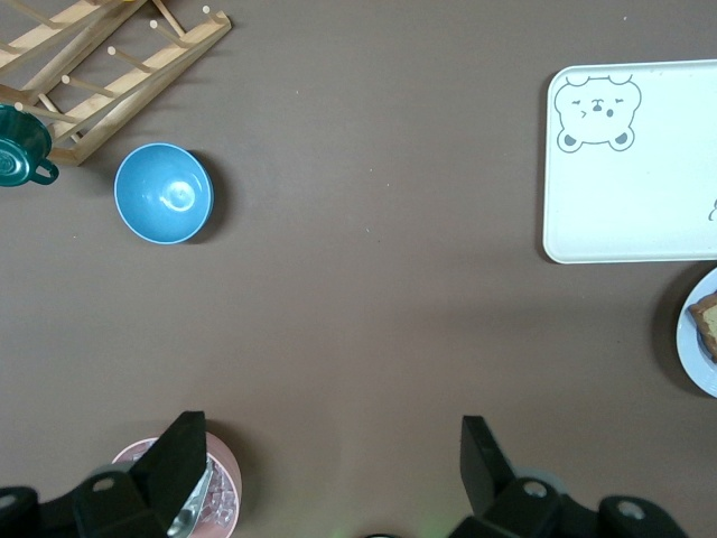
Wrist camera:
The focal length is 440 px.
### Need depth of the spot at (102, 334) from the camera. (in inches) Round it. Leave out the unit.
27

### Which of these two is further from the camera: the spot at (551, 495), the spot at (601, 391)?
spot at (601, 391)

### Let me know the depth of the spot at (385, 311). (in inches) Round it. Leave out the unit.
26

